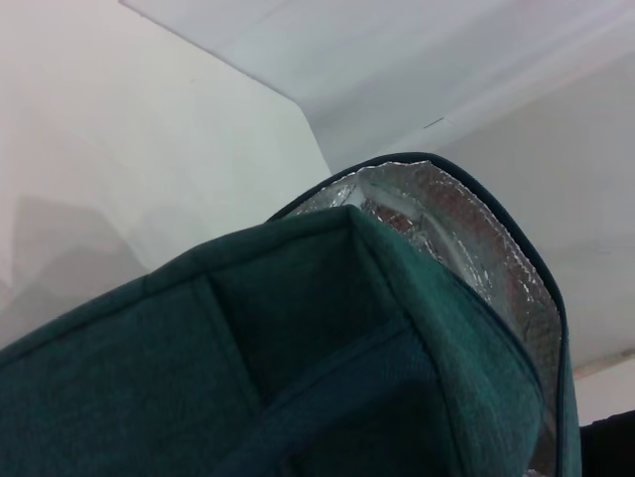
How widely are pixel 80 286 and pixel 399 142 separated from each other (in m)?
0.999

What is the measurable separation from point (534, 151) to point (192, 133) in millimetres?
1029

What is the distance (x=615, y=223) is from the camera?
1.326 m

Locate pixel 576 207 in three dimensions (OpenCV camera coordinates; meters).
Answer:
(0.583, -0.075, 1.338)

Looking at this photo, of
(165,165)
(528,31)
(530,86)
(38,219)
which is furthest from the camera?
(530,86)

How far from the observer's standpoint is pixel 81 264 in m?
0.311

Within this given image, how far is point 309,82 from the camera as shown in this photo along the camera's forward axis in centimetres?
77.4

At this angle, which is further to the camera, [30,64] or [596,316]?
[596,316]

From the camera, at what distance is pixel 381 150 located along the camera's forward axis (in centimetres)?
123.7

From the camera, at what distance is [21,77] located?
0.329 m

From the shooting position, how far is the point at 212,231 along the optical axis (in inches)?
17.98

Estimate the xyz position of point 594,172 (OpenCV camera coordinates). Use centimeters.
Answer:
(61.1, -14.8, 131.4)

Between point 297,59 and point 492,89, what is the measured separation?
1.863ft

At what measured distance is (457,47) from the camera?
33.71 inches

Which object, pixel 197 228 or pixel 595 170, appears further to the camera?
pixel 595 170

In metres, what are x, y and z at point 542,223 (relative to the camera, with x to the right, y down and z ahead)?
(0.517, -0.041, 1.362)

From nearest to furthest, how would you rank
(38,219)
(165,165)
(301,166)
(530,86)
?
(38,219), (165,165), (301,166), (530,86)

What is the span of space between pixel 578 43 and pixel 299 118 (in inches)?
22.44

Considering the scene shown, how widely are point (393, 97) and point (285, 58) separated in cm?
31.4

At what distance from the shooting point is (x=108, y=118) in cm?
39.1

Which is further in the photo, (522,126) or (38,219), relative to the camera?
(522,126)

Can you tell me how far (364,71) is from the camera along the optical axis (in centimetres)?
80.7

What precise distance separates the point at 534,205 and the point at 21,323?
4.155 feet
